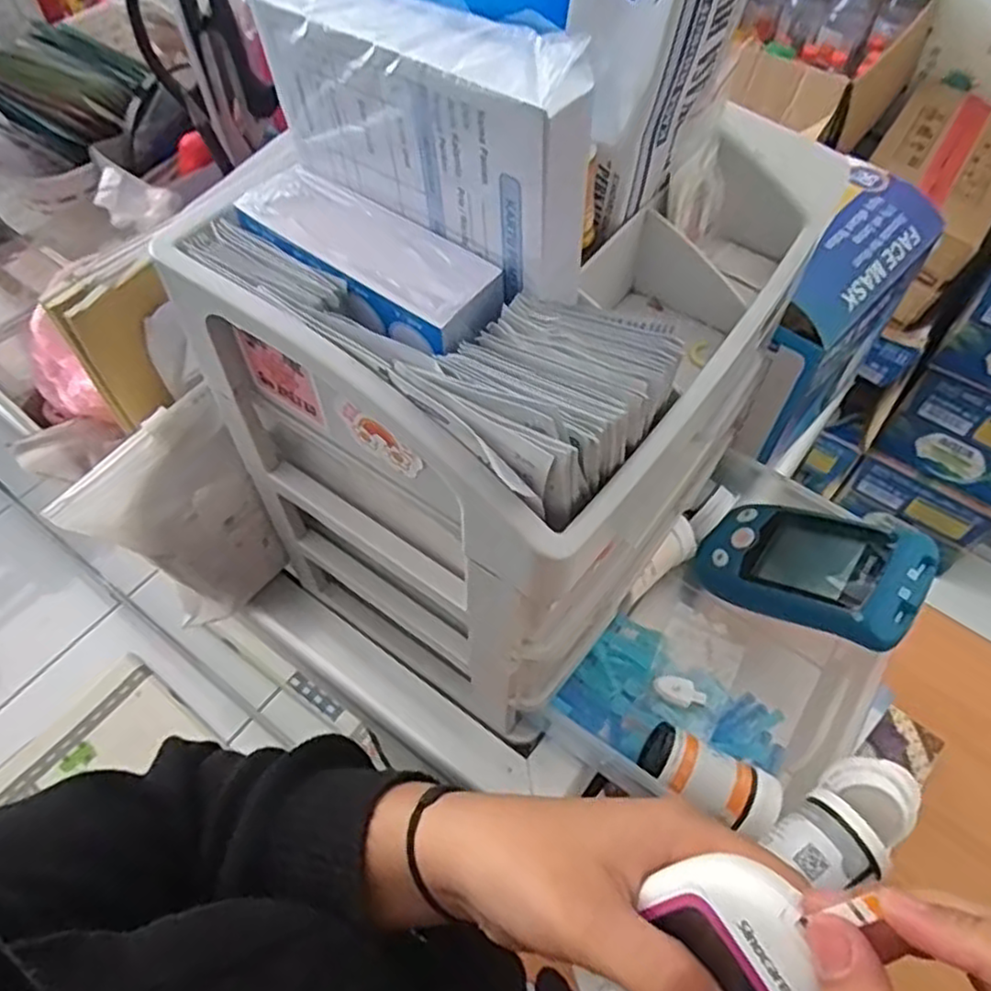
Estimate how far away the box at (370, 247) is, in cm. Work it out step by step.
Edges: (239, 198), (487, 324)
True size ≈ 8.4 cm
Size in pixels = √((487 − 239)² + (324 − 198)²) = 278 px
Focal length ≈ 720 px
Depth = focal length × true size / size in pixels = 720 × 8.4 / 278 = 21.8 cm
